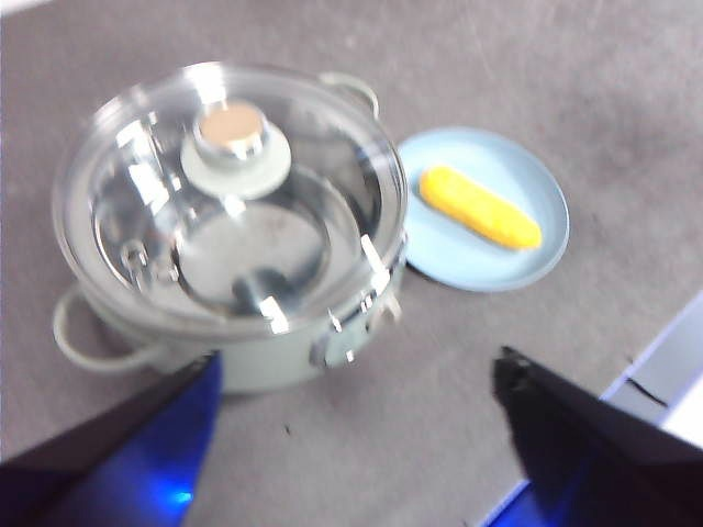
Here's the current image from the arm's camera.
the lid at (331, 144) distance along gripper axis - 12.5 inches.
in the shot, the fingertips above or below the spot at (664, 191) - Below.
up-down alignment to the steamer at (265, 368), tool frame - Down: 4.6 inches.
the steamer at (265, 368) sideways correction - Left: 2.6 inches.
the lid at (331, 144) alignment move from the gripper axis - Left: 0.9 inches, up: 0.7 inches.
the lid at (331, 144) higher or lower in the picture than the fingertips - Higher.
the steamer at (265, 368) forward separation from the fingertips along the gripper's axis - 7.3 inches.
